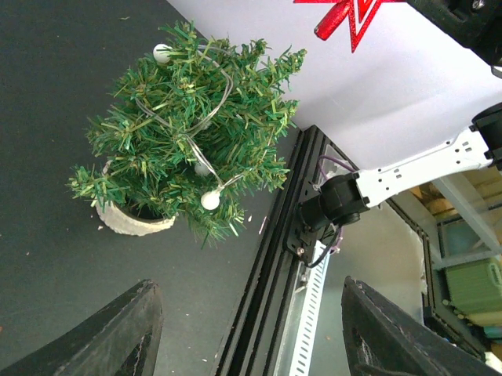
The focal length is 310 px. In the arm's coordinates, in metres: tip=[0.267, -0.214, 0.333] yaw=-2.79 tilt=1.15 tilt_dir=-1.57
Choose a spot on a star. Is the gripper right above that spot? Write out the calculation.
Star: pixel (345, 16)
Where the gripper would land: (64, 359)
Offset right in the picture ≈ 0.053 m
Offset up in the picture ≈ 0.186 m
Picture right, in the arm's axes = (cos(yaw), sin(yaw)) = (cos(-2.79), sin(-2.79)) = (-0.939, -0.344)
Picture up, in the arm's axes = (-sin(yaw), cos(yaw)) = (0.344, -0.939)
Move = offset right × picture right + offset up × picture up = 0.053 × (-0.939, -0.344) + 0.186 × (0.344, -0.939) = (0.014, -0.193) m
New position = tip + move = (0.267, -0.214) + (0.014, -0.193) = (0.281, -0.407) m
Length of the move = √(0.014² + (-0.193)²) = 0.194 m
Lined up (within 0.02 m)? 0.194 ≥ 0.02, so no
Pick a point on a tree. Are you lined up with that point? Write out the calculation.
Tree: pixel (189, 150)
Where the gripper would land: (64, 359)
Offset right in the picture ≈ 0.008 m
Offset up in the picture ≈ 0.125 m
Picture right, in the arm's axes = (cos(yaw), sin(yaw)) = (cos(-2.79), sin(-2.79)) = (-0.939, -0.344)
Picture up, in the arm's axes = (-sin(yaw), cos(yaw)) = (0.344, -0.939)
Move = offset right × picture right + offset up × picture up = 0.008 × (-0.939, -0.344) + 0.125 × (0.344, -0.939) = (0.035, -0.120) m
New position = tip + move = (0.267, -0.214) + (0.035, -0.120) = (0.302, -0.334) m
Length of the move = √(0.035² + (-0.120)²) = 0.125 m
Lined up (within 0.02 m)? 0.125 ≥ 0.02, so no
